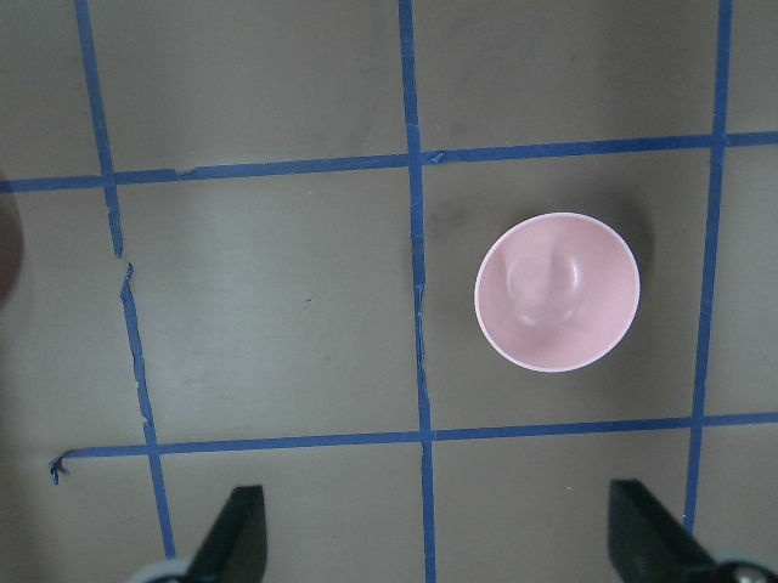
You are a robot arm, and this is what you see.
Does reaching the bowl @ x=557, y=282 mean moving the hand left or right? right
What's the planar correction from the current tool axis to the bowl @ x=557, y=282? right 12.0 cm; up 3.5 cm
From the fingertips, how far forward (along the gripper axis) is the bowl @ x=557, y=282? about 30.6 cm
